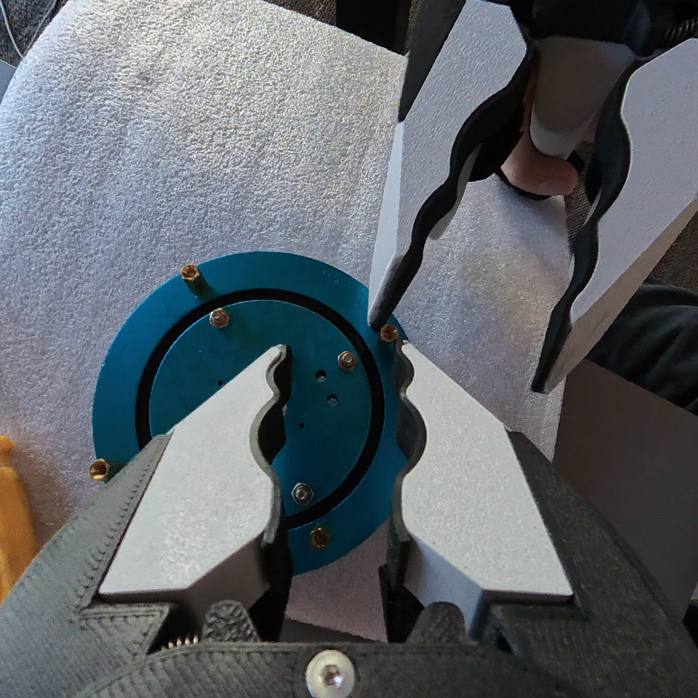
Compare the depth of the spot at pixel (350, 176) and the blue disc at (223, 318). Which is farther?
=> The more distant is the spot at pixel (350, 176).
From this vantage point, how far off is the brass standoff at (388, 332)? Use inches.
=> Its depth is about 6.2in.
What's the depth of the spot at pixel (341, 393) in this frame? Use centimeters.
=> Its depth is about 15.5cm.
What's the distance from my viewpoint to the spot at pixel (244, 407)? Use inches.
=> 4.0in or so.
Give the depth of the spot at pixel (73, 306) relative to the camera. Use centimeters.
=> The spot at pixel (73, 306) sits about 18.5cm away.
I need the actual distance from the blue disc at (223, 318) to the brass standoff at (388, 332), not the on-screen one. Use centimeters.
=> 6.2cm
